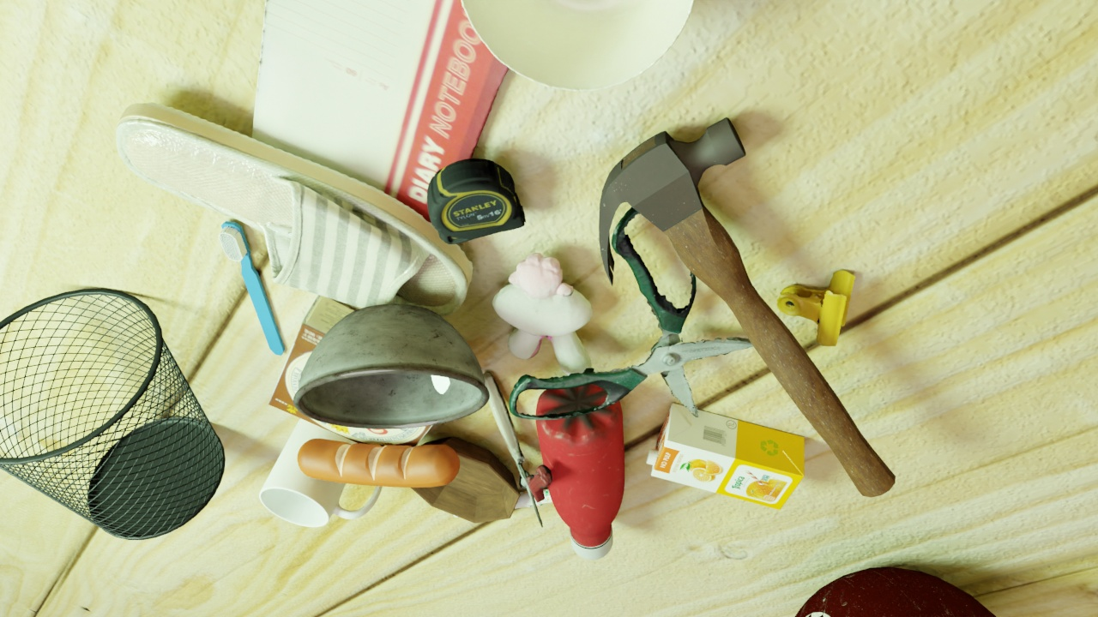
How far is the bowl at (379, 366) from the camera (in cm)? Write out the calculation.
Opposite edges: (294, 394), (488, 394)
True size across the view ≈ 15.0 cm
Size in pixels = 488 − 294 = 194 px
Focal length ≈ 790 px
Distance = focal length × true size ÷ size in pixels = 790 × 15.0 ÷ 194 = 61.1 cm
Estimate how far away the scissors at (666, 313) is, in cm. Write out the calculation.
Opposite edges: (636, 213), (510, 413)
True size across the view ≈ 17.4 cm
Size in pixels = √((636 − 510)² + (413 − 213)²) = 236 px
Distance = focal length × true size ÷ size in pixels = 790 × 17.4 ÷ 236 = 58.2 cm
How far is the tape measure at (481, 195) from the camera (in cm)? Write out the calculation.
Opposite edges: (428, 210), (515, 187)
True size across the view ≈ 6.1 cm
Size in pixels = √((515 − 428)² + (210 − 187)²) = 90 px
Distance = focal length × true size ÷ size in pixels = 790 × 6.1 ÷ 90 = 53.5 cm
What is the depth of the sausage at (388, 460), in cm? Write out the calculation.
Opposite edges: (297, 460), (459, 467)
True size across the view ≈ 15.3 cm
Size in pixels = √((459 − 297)² + (467 − 460)²) = 162 px
Distance = focal length × true size ÷ size in pixels = 790 × 15.3 ÷ 162 = 74.6 cm
